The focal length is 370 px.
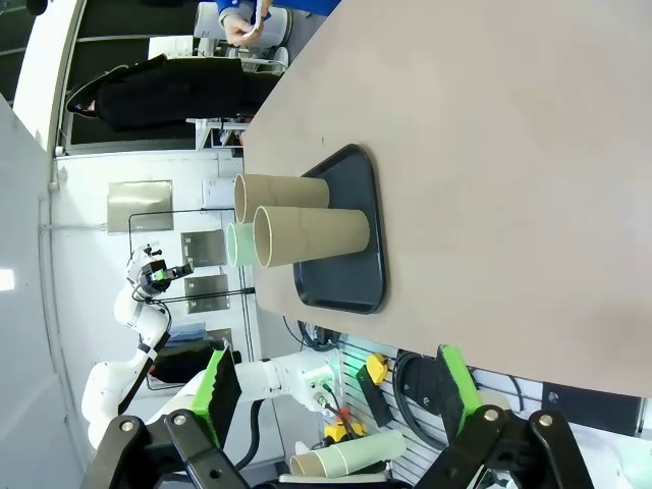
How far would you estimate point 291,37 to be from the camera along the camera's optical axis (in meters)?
2.917

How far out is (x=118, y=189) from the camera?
371.7 cm

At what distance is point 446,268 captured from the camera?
1.349ft

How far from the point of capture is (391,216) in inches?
19.64

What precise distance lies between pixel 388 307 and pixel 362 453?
1.231 feet

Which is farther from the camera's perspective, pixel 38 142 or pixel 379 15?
pixel 38 142

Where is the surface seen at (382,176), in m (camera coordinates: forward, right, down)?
(0.507, 0.076, -0.112)

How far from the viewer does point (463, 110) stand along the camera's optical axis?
362 millimetres

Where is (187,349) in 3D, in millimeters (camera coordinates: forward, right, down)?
(3888, -1589, 1061)

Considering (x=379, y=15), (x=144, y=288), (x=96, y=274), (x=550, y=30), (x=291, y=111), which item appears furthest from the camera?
(x=96, y=274)

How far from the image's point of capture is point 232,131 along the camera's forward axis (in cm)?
337.1

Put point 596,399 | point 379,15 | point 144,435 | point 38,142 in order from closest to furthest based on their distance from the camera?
point 144,435, point 596,399, point 379,15, point 38,142

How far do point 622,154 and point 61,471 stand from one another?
13.969ft

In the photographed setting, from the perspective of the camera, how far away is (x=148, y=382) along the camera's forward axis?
3.764m

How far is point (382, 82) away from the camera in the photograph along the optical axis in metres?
0.483

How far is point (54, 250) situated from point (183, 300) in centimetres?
165.8

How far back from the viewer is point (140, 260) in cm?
96.6

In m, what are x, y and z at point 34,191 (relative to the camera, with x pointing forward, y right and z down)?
(2.791, -2.918, -0.647)

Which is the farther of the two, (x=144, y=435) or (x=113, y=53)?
(x=113, y=53)

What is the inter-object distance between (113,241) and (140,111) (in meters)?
2.194

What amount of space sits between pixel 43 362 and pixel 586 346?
158.79 inches

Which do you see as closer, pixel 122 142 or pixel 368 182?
pixel 368 182

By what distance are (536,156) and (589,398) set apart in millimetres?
291
